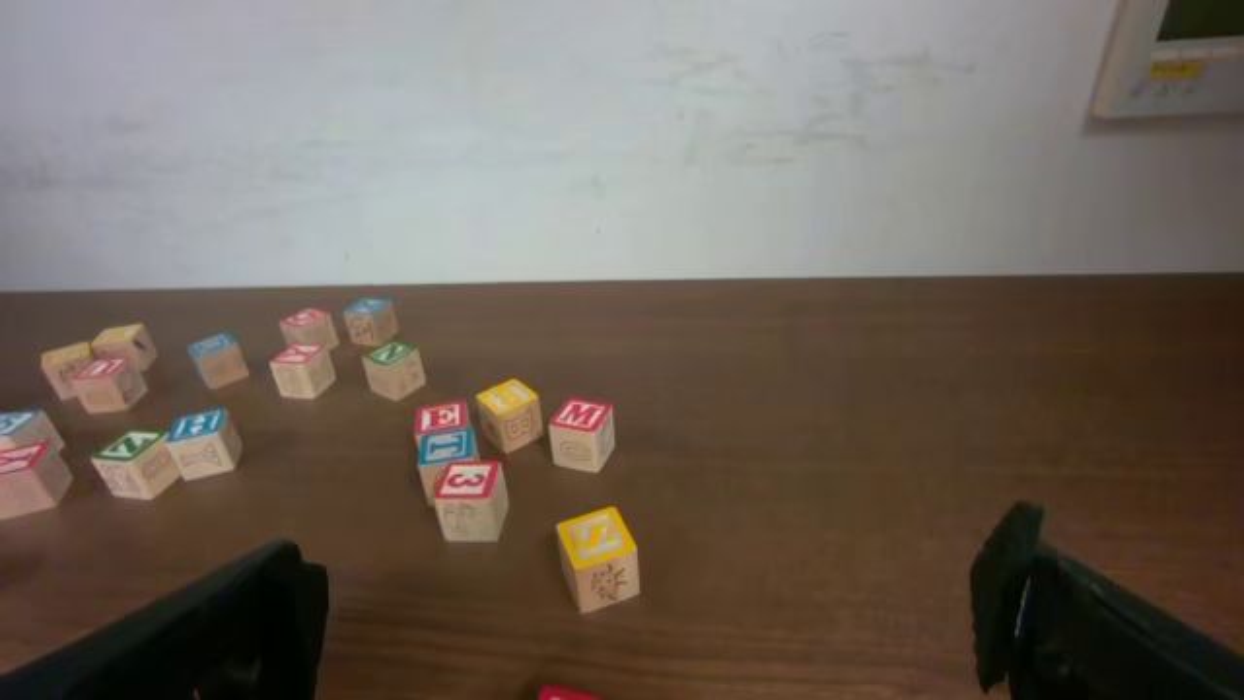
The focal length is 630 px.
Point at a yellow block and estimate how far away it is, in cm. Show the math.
Location: (593, 533)
Edges: (565, 548), (624, 528)
Size in pixels = sqrt((624 - 565)^2 + (548 - 528)^2) = 62 px
True size ≈ 2.9 cm
Depth = focal length * true size / size in pixels = 630 * 2.9 / 62 = 29.5 cm
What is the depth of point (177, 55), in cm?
56.7
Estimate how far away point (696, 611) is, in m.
0.291
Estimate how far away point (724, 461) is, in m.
0.384
